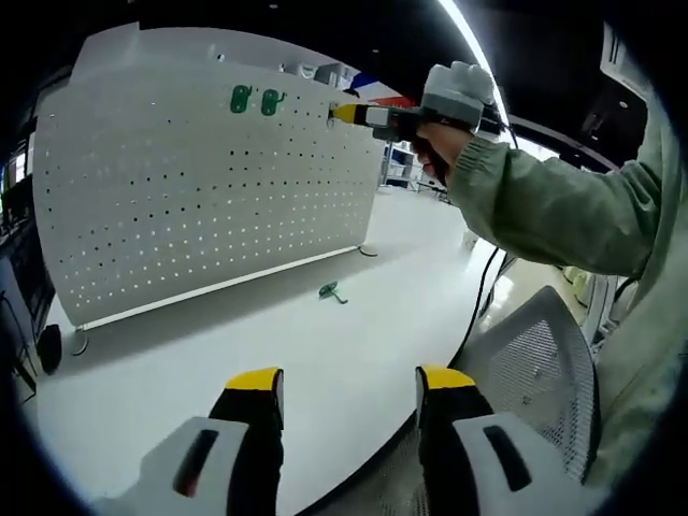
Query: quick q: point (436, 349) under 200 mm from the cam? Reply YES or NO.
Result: NO
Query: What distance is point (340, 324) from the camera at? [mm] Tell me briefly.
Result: Estimated at 346 mm.
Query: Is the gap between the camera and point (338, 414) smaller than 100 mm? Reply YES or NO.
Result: NO
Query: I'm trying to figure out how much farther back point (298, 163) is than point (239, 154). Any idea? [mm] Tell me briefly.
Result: I'd say 84 mm.
